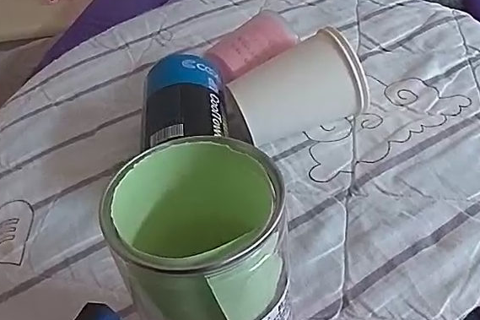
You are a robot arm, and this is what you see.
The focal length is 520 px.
- If a curtain were drawn across the photo starting from the right edge, would the white paper cup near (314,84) be hidden before the centre is?
(A) no (B) yes
- B
- Should someone behind the camera, looking the same way, grab the white paper cup with their right or left hand if they want to reach across their body?
(A) right (B) left
- B
